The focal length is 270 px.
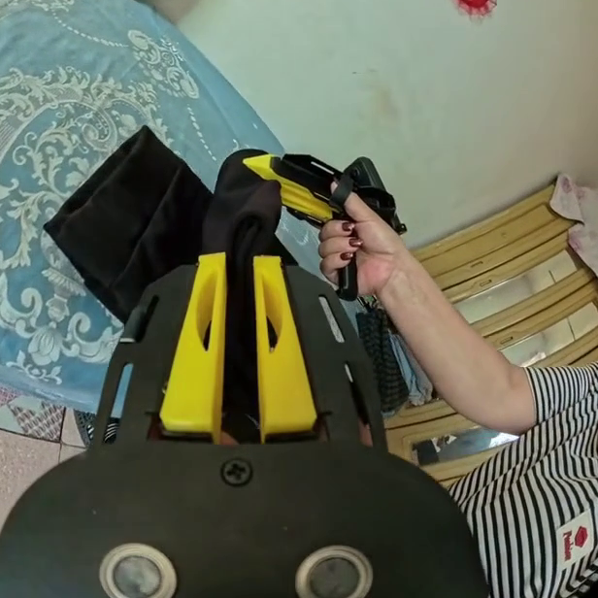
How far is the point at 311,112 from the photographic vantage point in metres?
1.111

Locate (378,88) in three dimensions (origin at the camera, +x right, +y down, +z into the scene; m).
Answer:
(0.412, -0.917, 1.008)

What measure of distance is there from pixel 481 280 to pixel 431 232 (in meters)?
0.549

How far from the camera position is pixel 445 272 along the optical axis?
203.6 cm

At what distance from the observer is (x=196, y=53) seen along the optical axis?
71.3 centimetres

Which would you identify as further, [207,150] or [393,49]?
[393,49]

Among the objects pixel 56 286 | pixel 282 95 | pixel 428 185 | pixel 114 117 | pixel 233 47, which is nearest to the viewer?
pixel 56 286

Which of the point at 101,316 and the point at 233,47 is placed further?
the point at 233,47

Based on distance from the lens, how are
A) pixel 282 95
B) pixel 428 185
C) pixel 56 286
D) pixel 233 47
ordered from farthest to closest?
pixel 428 185 > pixel 282 95 > pixel 233 47 > pixel 56 286

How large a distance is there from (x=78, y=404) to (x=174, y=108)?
0.663 m

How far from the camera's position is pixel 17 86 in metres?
0.167

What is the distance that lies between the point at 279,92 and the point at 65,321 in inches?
48.45

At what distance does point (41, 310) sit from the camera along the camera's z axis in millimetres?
197

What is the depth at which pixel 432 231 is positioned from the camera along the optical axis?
82.07 inches

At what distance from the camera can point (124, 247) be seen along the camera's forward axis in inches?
10.82

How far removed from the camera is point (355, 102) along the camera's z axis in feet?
3.524

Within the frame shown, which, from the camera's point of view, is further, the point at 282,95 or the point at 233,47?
the point at 282,95

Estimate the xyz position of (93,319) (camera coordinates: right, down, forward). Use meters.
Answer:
(-0.228, 0.029, 0.252)

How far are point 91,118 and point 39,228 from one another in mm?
239

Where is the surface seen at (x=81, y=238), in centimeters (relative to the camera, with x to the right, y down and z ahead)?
(-23.9, -6.4, 23.4)

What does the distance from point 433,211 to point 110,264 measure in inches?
82.16

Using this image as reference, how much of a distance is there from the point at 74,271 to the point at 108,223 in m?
0.071

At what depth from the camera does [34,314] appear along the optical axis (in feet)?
0.625
